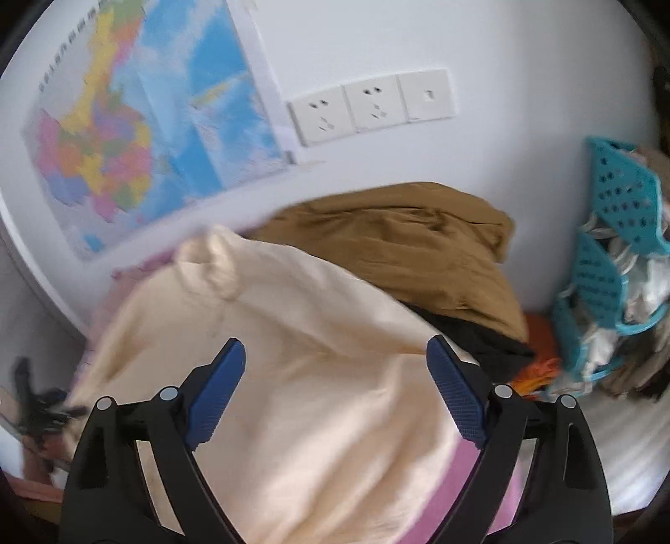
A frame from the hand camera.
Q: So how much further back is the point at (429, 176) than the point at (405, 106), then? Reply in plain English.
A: Along the optical axis, the point at (429, 176) is offset behind the point at (405, 106) by 7.3 cm.
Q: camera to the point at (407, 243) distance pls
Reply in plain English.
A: The point at (407, 243) sits 28.4 cm from the camera.
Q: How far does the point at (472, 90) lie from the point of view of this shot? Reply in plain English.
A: The point at (472, 90) appears at a camera distance of 29.9 cm.
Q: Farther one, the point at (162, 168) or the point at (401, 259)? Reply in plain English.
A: In terms of distance to the camera, between the point at (162, 168) and the point at (401, 259) the larger belongs to the point at (162, 168).
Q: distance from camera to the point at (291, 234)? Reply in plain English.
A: Relative to the camera, the point at (291, 234) sits at a depth of 41.1 cm.
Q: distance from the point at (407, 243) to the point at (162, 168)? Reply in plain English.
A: Between the point at (407, 243) and the point at (162, 168), the distance is 50.2 cm.
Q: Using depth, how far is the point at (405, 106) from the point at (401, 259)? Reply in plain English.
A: A straight line from the point at (405, 106) to the point at (401, 259) would be 25.9 cm long.
